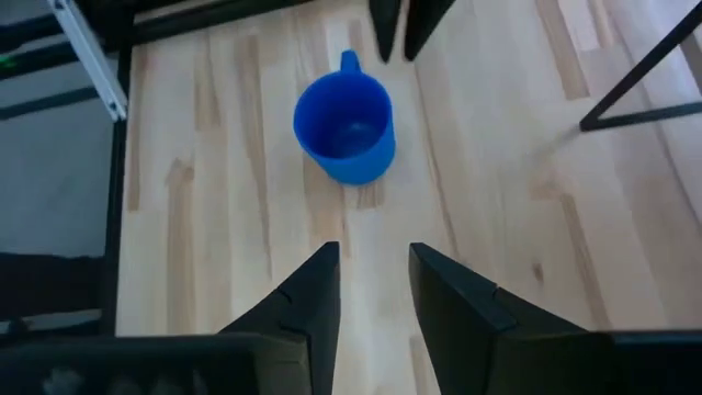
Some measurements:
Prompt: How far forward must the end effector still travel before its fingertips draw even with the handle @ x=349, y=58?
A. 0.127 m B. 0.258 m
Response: B. 0.258 m

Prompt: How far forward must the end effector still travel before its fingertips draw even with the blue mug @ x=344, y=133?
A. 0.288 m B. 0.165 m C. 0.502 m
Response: A. 0.288 m

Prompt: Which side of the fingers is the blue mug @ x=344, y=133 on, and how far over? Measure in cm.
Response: Left: 1.7 cm.

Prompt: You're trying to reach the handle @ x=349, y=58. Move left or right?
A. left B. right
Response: A. left

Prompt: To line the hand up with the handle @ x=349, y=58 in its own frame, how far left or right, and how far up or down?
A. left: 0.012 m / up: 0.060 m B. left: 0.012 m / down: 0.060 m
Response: A. left: 0.012 m / up: 0.060 m

